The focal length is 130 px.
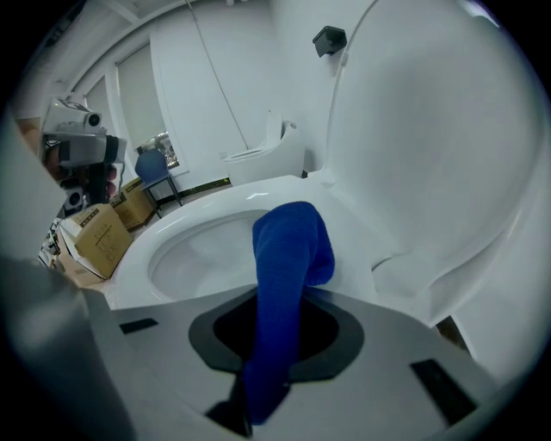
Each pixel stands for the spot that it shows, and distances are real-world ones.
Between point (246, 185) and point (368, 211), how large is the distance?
0.913 ft

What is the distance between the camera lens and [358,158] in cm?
20.3

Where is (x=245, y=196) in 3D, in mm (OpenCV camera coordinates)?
(-79, -60, 307)

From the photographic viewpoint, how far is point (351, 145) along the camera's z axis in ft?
0.697

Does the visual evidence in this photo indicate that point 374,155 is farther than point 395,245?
Yes

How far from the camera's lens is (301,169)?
1038mm

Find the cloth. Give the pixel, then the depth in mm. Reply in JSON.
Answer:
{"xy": [288, 246], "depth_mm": 85}

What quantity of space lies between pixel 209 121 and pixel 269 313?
6.483 ft

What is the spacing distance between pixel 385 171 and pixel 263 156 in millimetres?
844

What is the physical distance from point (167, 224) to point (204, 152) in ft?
5.626

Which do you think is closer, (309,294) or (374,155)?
(309,294)

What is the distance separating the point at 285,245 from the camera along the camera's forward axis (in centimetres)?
8.5

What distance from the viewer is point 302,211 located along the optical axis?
3.99 inches

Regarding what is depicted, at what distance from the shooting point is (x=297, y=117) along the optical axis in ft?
3.817

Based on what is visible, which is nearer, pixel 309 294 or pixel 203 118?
pixel 309 294

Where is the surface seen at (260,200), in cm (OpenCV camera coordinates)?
(-4.1, -5.0, 30.1)

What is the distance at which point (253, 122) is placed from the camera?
1379mm

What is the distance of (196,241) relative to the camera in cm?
29.7

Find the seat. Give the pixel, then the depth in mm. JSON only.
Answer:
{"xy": [361, 237], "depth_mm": 148}
